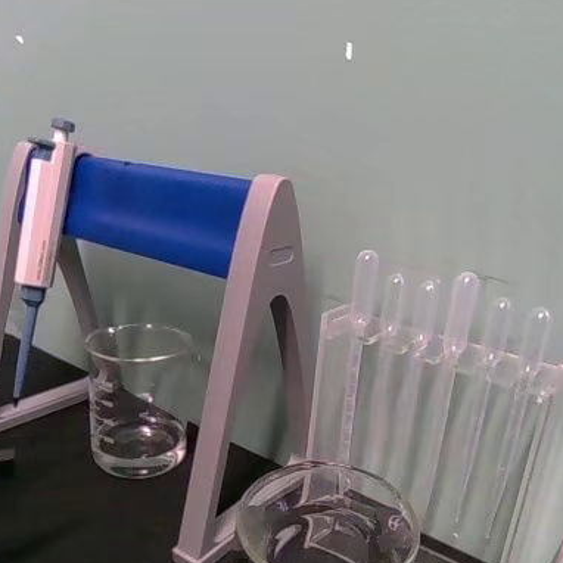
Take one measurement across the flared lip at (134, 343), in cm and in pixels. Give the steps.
Actual size ≈ 9.0 cm
Edge pixels: (84, 343), (192, 343)
Apparent size = 192 - 84 = 108 px
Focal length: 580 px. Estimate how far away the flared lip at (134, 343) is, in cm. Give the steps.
Distance from the camera = focal length × actual size / apparent size = 580 × 9.0 / 108 = 48.3 cm
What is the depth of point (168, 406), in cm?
50.5
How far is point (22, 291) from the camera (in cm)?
47.2
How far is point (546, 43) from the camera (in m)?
0.335
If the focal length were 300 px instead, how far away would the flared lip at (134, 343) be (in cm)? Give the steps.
Distance from the camera = focal length × actual size / apparent size = 300 × 9.0 / 108 = 25.0 cm
